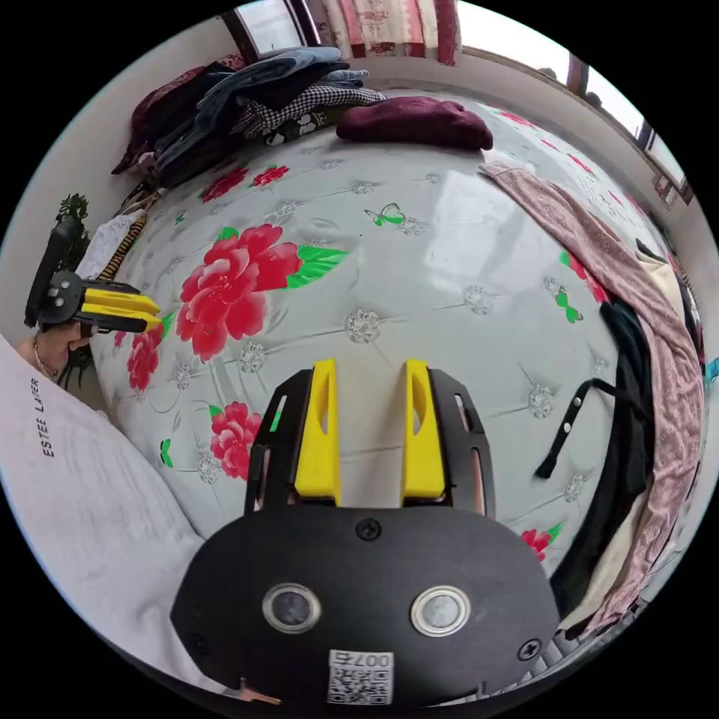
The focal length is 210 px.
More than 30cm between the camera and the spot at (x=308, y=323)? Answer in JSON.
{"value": false}
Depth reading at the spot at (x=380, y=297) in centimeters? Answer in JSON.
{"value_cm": 19.7}
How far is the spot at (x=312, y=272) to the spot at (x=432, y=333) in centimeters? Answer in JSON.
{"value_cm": 14.2}
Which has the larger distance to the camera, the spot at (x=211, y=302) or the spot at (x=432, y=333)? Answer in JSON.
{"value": "spot at (x=211, y=302)"}
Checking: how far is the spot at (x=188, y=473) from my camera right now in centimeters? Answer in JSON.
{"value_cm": 18.5}
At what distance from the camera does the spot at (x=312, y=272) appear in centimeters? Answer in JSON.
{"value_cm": 21.3}
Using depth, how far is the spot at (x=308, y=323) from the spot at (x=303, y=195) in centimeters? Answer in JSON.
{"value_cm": 23.4}
